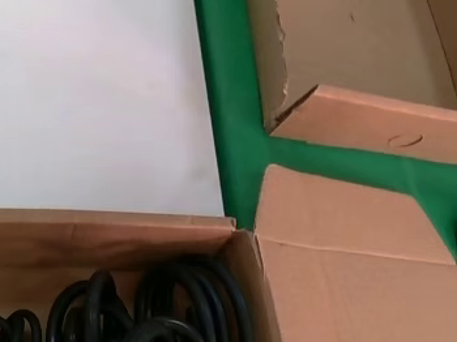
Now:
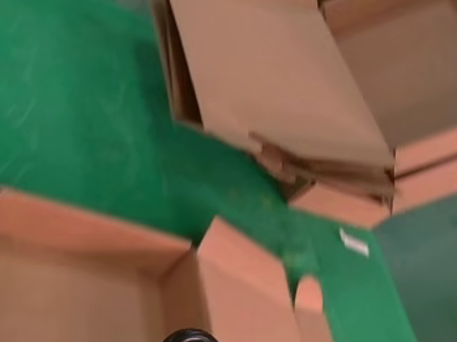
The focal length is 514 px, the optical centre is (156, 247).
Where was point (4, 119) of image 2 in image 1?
out of view
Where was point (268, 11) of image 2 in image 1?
out of view
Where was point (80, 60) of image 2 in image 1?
out of view
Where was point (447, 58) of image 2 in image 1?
out of view
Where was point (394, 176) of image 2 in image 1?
out of view
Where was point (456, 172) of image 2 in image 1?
out of view
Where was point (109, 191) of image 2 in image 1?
out of view
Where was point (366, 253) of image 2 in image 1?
out of view
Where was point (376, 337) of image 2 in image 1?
out of view
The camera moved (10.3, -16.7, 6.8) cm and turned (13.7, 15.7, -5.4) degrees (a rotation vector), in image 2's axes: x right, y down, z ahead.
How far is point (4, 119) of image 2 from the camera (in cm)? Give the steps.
In image 1: out of view, so can't triangulate
Estimated depth ≈ 48.5 cm
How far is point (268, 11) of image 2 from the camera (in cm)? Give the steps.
In image 1: out of view, so can't triangulate
Estimated depth ≈ 59.3 cm
